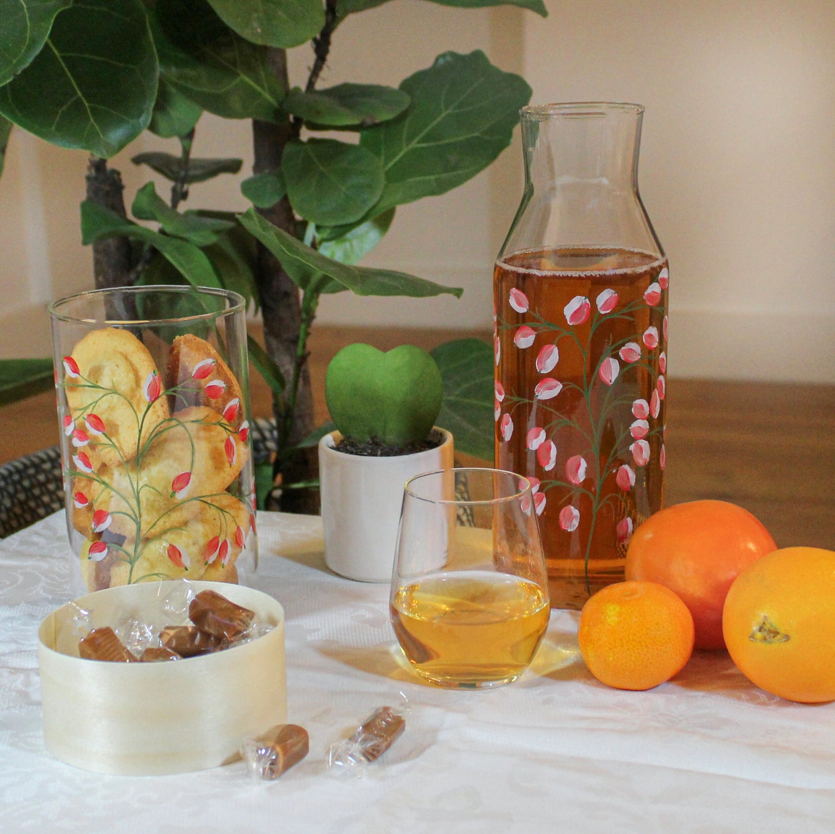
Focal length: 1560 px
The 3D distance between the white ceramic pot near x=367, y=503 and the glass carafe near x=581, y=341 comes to 0.16 metres.
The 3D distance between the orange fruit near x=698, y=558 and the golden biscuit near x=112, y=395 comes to 0.31 metres.
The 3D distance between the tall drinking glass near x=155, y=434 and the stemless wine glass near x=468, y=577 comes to 0.18 metres.
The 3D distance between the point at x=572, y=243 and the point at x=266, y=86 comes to 0.37 metres.
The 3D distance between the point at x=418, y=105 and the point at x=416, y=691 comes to 0.51 metres.
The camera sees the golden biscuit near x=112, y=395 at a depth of 0.80 metres.
